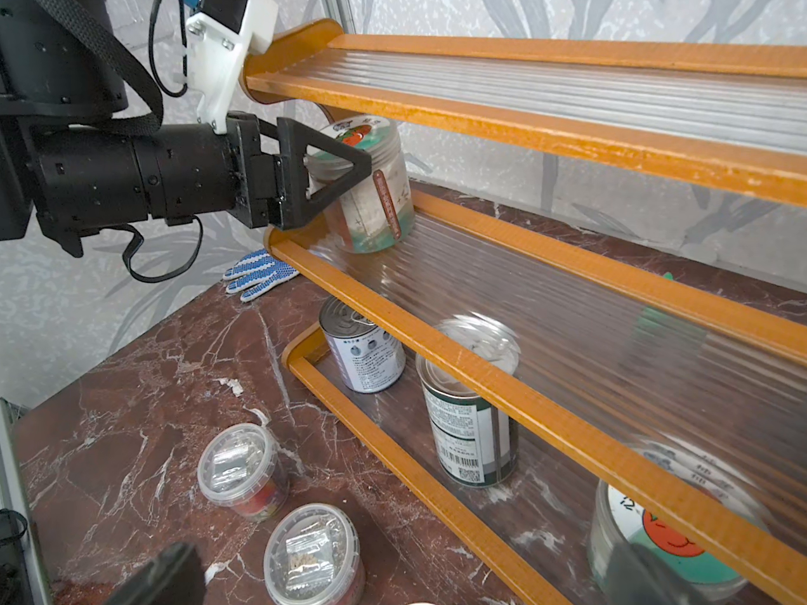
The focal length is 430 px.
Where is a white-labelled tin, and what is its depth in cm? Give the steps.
Pixel: (367, 354)
Endpoints: (321, 327), (397, 379)
Size in pixels = sqrt((397 - 321)^2 + (379 - 327)^2) = 92 px
True size ≈ 10.0 cm
Depth = focal length * true size / size in pixels = 430 * 10.0 / 92 = 46.7 cm
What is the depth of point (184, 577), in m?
0.088
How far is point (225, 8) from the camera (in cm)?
26.6
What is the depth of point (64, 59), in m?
0.223
